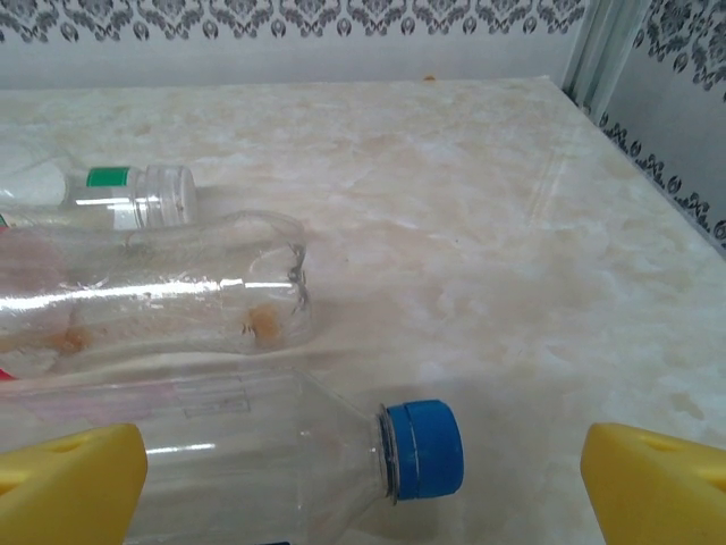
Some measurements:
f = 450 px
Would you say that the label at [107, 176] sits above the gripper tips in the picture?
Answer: Yes
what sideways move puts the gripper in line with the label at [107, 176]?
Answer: Left by 12.9 centimetres
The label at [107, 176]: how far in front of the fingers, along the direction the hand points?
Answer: ~15.4 centimetres
